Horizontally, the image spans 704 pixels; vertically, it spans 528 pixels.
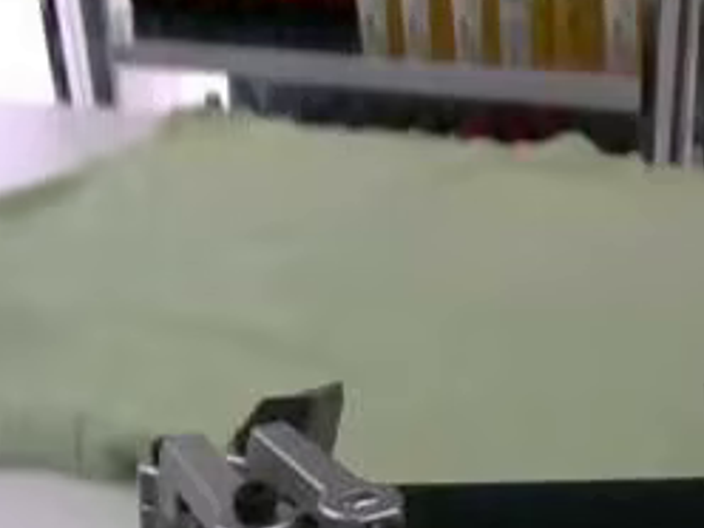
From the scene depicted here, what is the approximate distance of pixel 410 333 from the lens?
39.2cm

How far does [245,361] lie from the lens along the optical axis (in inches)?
15.34

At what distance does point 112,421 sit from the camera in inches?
14.41

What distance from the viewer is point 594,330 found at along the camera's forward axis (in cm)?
37.9

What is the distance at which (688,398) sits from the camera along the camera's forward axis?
1.115 feet

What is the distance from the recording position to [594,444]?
32.6cm

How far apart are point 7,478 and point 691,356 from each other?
25.5cm

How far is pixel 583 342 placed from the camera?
37.4 cm

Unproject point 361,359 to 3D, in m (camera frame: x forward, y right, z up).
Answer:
(0.382, 0.005, -0.038)

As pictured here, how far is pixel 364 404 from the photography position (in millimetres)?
362

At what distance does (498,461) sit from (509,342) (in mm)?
67

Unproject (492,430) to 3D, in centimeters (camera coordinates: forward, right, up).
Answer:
(34.0, 5.2, -6.0)

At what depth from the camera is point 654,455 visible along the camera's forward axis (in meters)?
0.321

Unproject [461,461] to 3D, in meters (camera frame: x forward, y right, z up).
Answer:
(0.329, 0.039, -0.068)
